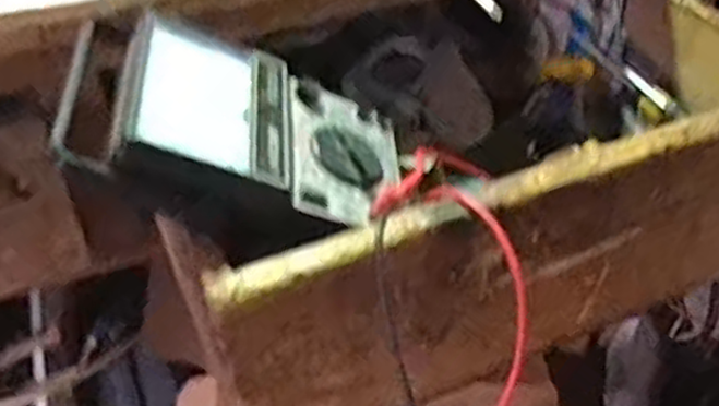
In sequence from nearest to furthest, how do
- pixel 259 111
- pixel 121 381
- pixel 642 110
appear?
pixel 259 111
pixel 642 110
pixel 121 381

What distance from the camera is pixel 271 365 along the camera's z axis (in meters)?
0.43

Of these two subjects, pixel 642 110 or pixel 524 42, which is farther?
pixel 524 42

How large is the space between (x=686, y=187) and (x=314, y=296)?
0.22 metres

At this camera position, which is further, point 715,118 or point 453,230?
point 715,118

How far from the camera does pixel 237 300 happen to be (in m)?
0.40

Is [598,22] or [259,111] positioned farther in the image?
[598,22]

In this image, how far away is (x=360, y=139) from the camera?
1.648ft

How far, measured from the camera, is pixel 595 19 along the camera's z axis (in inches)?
26.39

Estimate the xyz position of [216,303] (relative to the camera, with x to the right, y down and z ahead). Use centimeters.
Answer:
(-6.6, 4.6, 39.8)

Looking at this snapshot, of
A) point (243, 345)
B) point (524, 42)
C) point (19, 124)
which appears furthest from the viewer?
point (524, 42)

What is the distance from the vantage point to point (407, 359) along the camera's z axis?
472 millimetres

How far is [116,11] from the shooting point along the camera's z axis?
0.48 m

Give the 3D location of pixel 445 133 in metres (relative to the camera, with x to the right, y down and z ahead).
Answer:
(0.066, -0.053, 0.665)

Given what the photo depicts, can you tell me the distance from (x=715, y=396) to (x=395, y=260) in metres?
0.81

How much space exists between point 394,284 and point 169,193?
0.12m

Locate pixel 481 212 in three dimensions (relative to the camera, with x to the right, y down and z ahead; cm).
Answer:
(6.1, 0.5, 42.9)

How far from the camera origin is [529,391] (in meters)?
0.90

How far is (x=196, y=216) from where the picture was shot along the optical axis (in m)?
0.42

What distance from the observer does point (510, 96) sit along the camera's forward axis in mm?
700

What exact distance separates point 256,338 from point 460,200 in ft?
0.40

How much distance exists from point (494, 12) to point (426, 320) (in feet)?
0.57

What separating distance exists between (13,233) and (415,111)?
0.993ft
